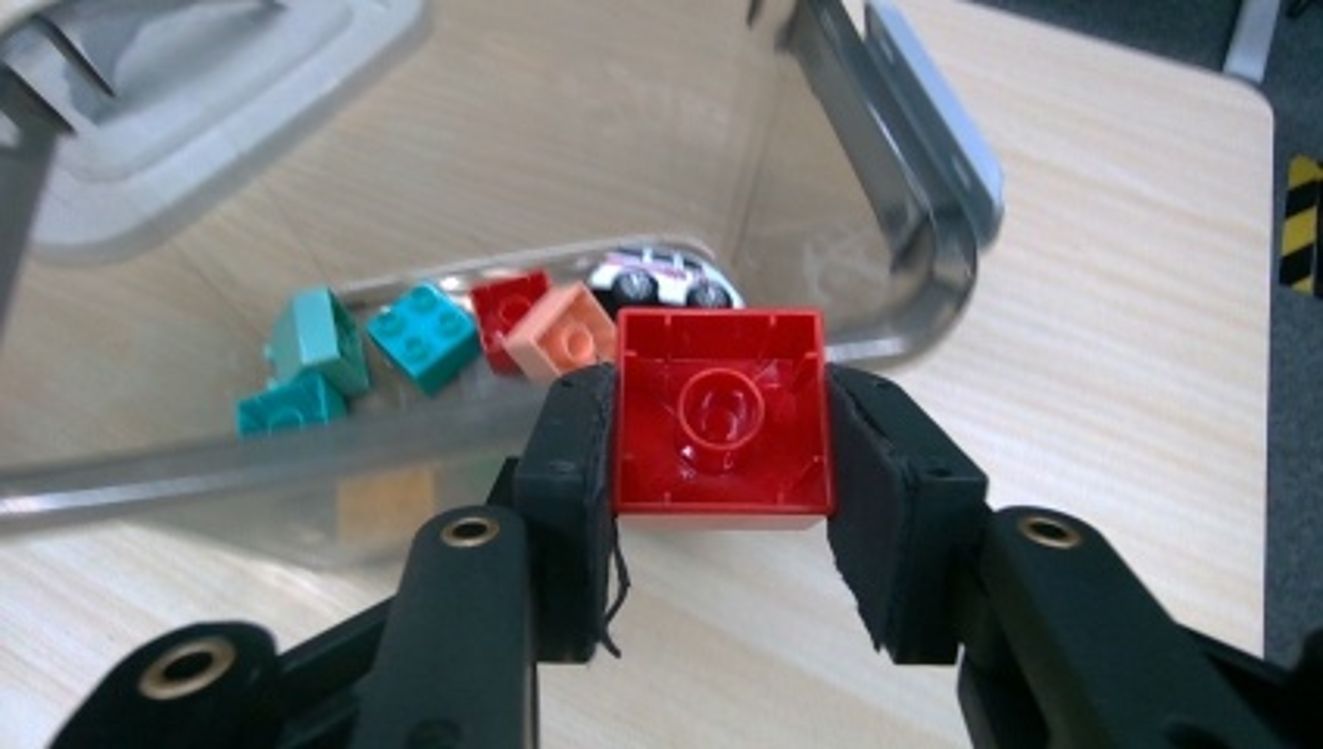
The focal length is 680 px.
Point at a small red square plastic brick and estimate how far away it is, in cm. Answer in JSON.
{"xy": [719, 425], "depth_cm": 10.1}
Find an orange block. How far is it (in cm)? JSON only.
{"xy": [563, 335], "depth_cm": 24.5}
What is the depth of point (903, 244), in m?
0.172
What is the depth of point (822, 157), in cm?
21.1
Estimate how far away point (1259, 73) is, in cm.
137.5
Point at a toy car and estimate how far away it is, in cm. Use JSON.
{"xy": [650, 273], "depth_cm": 25.5}
